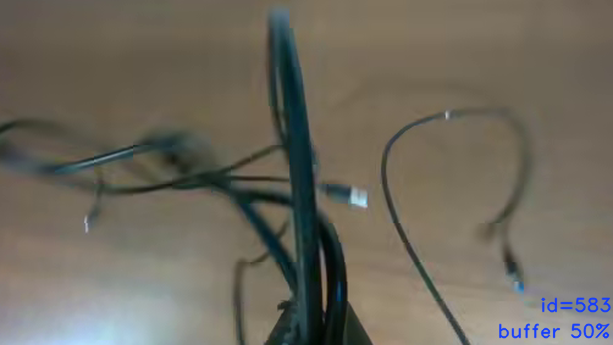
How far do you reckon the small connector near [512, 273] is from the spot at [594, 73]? 22.2 centimeters
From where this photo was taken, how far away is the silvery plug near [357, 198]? 44.1 centimeters
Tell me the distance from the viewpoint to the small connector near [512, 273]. 38.4 centimeters
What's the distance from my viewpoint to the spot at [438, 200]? 41.5 centimeters
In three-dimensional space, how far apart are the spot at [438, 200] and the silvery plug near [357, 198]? 8.8 centimeters
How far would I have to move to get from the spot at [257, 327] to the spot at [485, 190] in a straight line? 29.1 centimeters
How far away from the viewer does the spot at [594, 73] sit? 38.9 centimeters
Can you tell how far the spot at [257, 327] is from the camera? 45.1 centimeters
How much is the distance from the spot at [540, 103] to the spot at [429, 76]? 11.8 centimeters
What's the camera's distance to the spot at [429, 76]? 43.8 centimeters
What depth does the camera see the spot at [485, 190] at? 40.3 centimeters
